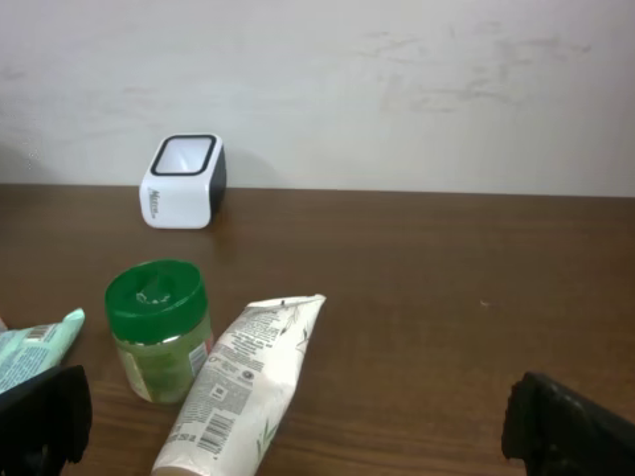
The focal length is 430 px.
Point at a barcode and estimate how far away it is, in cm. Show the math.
Pixel: (213, 438)
Edge pixels: (207, 450), (224, 418)
Apparent size = √((224 − 207)² + (450 − 418)²) = 36 px
Actual size ≈ 2.0 cm
Depth = focal length × actual size ÷ apparent size = 430 × 2.0 ÷ 36 = 23.9 cm
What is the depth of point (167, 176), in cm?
53.4
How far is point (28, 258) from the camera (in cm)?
50.3
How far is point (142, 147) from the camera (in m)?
0.656
